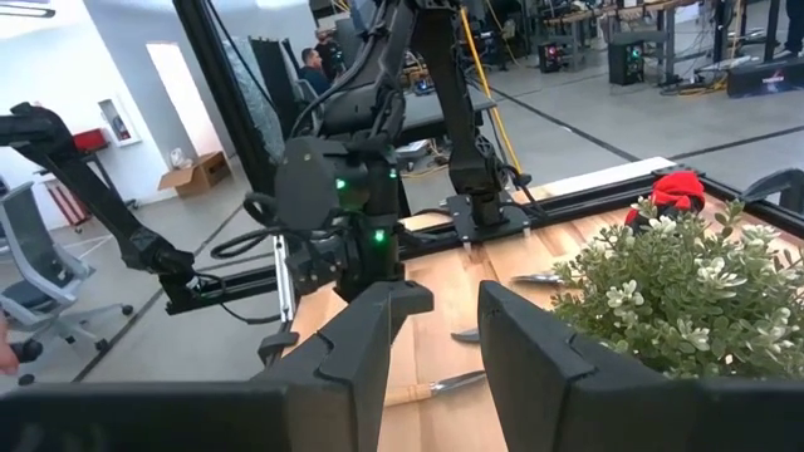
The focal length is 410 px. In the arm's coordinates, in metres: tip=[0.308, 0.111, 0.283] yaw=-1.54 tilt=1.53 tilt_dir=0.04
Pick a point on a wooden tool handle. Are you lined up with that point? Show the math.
Wooden tool handle: at (406, 394)
Spot straight below the gripper: below the picture
Offset right in the picture ≈ -0.080 m
Offset up in the picture ≈ 0.262 m
Picture right, in the arm's axes = (cos(yaw), sin(yaw)) = (cos(-1.54), sin(-1.54)) = (0.031, -1.000)
Picture up, in the arm's axes = (-sin(yaw), cos(yaw)) = (1.000, 0.031)
Move = offset right × picture right + offset up × picture up = -0.080 × (0.031, -1.000) + 0.262 × (1.000, 0.031) = (0.260, 0.088) m
New position = tip + move = (0.308, 0.111) + (0.260, 0.088) = (0.568, 0.199) m
Distance to move = √(0.260² + 0.088²) = 0.274 m
Lined up (within 0.02 m)? 0.274 ≥ 0.02, so no
